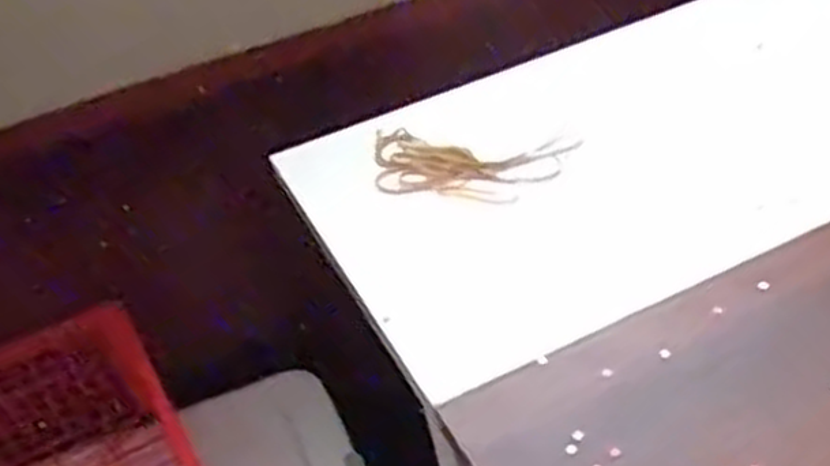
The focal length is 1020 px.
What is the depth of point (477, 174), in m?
0.67
